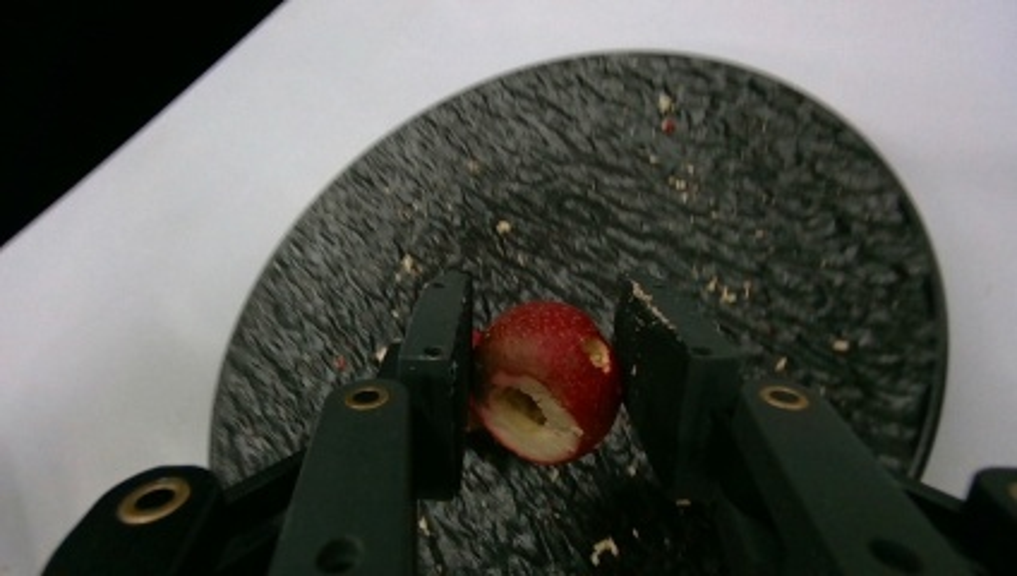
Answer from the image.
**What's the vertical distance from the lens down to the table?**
approx. 5.4 in

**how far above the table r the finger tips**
approx. 1.8 in

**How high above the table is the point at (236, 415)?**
approx. 0.8 in

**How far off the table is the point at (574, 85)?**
approx. 0.8 in

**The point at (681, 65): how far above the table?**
approx. 0.9 in

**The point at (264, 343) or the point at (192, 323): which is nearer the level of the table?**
the point at (192, 323)

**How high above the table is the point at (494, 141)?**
approx. 0.7 in

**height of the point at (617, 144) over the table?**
approx. 0.6 in

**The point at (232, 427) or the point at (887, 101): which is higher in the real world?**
the point at (232, 427)

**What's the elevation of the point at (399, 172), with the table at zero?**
approx. 0.8 in

